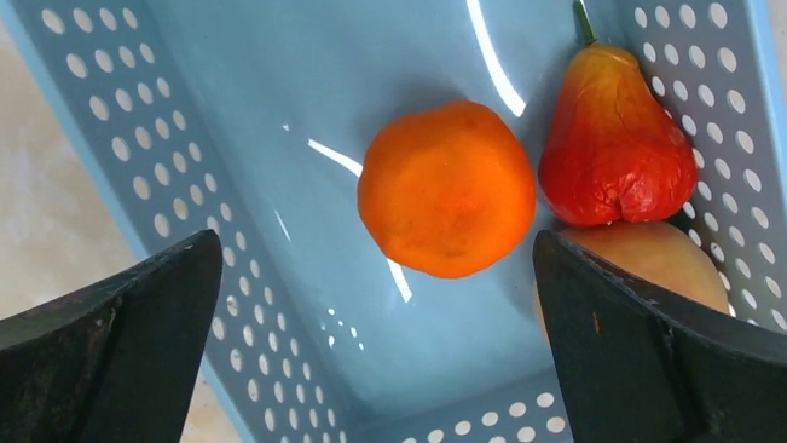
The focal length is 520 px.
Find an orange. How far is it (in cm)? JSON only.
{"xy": [449, 179], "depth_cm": 19.2}
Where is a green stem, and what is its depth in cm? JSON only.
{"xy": [580, 7], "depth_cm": 23.0}
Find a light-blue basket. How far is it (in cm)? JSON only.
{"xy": [238, 12], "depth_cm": 22.9}
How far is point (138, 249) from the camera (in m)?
0.172
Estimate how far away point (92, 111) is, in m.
0.169
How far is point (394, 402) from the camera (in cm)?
28.7
